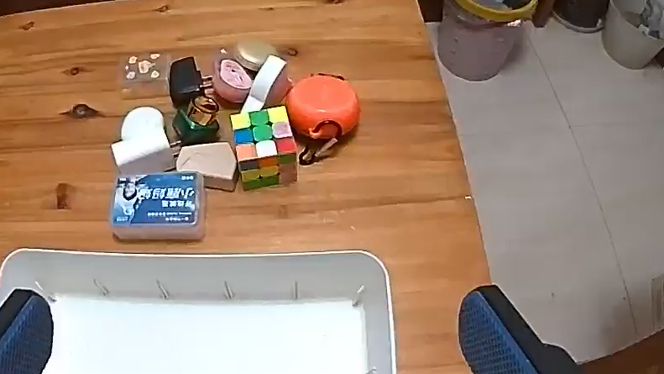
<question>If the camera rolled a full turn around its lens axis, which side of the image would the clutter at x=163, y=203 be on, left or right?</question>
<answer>Left.</answer>
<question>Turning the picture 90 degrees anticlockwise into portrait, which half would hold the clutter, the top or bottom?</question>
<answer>Bottom.</answer>
